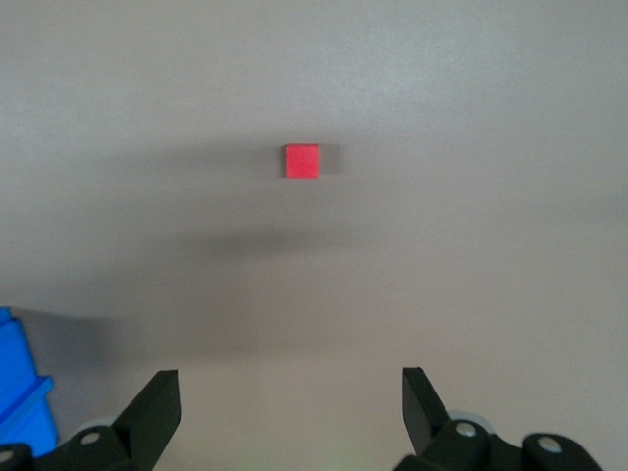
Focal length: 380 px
Q1. Is the blue bin at (26, 422) found to the left or right of the red cube at (301, 156) in this wrist-cam image?
A1. Left.

Q2. In this gripper camera view, is the red cube at (301, 156) too wide to fit between fingers that open to 7 centimetres?
A2. No.

Q3. To get to the red cube at (301, 156), what vertical direction in the photo does the blue bin at (26, 422) need to move in?
A3. Up.

